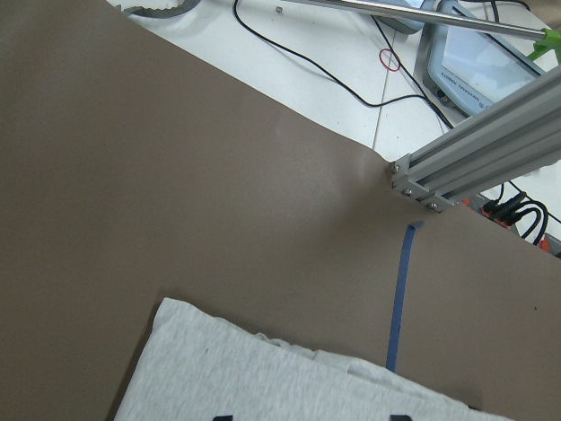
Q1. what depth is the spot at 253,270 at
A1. Its depth is about 324 mm.

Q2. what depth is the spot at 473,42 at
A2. Its depth is about 730 mm.

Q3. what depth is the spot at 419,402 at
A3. Its depth is about 348 mm.

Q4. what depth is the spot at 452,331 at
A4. Its depth is about 394 mm.

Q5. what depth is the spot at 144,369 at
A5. Its depth is about 267 mm.

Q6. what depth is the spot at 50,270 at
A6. Its depth is about 263 mm.

